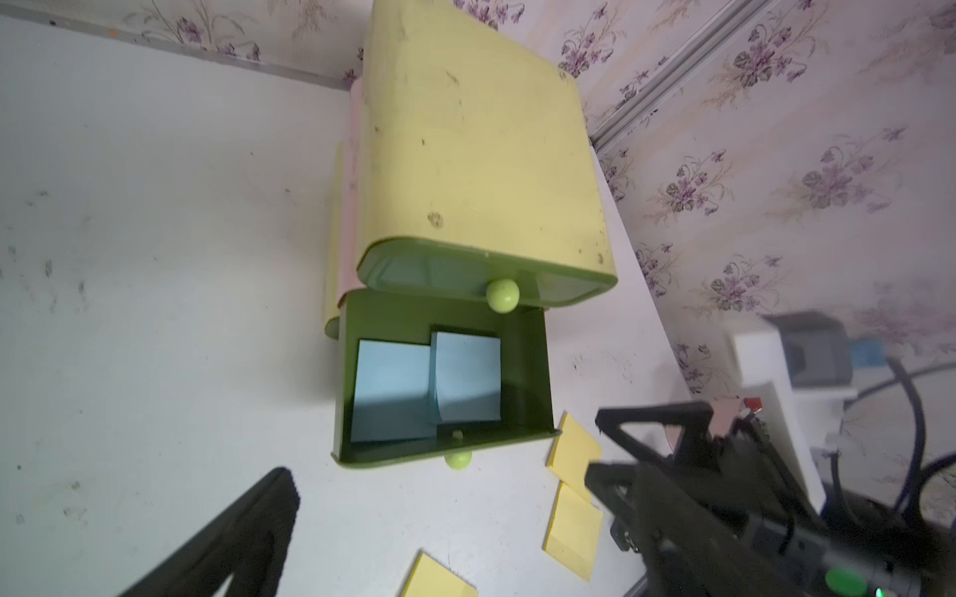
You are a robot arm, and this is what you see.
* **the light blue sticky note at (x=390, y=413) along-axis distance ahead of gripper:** 14.9cm.
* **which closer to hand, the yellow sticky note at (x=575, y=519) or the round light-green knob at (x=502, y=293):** The round light-green knob.
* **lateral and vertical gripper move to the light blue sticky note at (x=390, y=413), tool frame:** Left: 7.1cm and down: 12.5cm.
